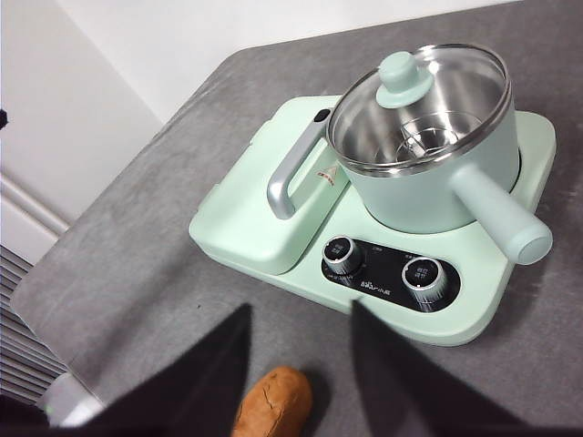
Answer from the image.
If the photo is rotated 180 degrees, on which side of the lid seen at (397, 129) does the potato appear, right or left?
right

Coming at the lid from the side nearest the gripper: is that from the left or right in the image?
left

